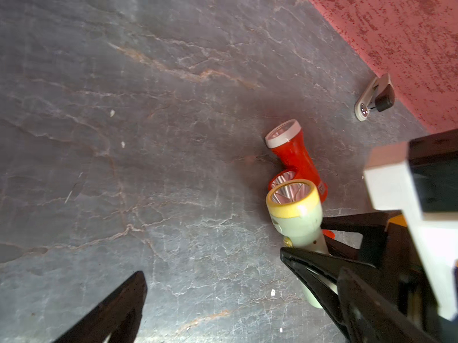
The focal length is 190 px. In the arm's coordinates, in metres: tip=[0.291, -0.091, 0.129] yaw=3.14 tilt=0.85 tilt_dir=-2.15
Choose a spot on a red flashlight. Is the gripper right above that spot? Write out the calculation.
Red flashlight: pixel (285, 138)
Where the gripper would land: (180, 246)
Offset right in the picture ≈ 0.105 m
Offset up in the picture ≈ 0.113 m
Picture right, in the arm's axes = (cos(yaw), sin(yaw)) = (cos(3.14), sin(3.14)) = (-1.000, 0.002)
Picture up, in the arm's axes = (-sin(yaw), cos(yaw)) = (-0.002, -1.000)
Move = offset right × picture right + offset up × picture up = 0.105 × (-1.000, 0.002) + 0.113 × (-0.002, -1.000) = (-0.105, -0.113) m
Target = tip + move = (0.291, -0.091) + (-0.105, -0.113) = (0.186, -0.204) m
Distance to move = √((-0.105)² + (-0.113)²) = 0.154 m
Lined up (within 0.02 m)? 0.154 ≥ 0.02, so no
